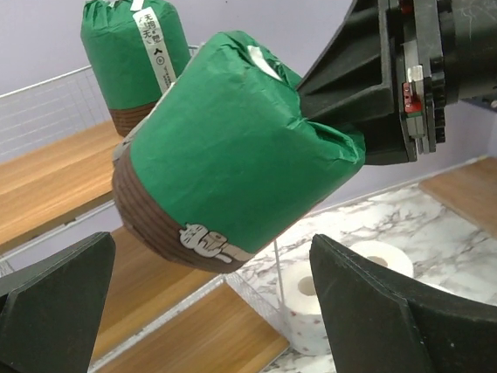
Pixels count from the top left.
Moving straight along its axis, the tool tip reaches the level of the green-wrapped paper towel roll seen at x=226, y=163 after 4.5cm.
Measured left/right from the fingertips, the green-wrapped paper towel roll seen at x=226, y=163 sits 0.9cm right.
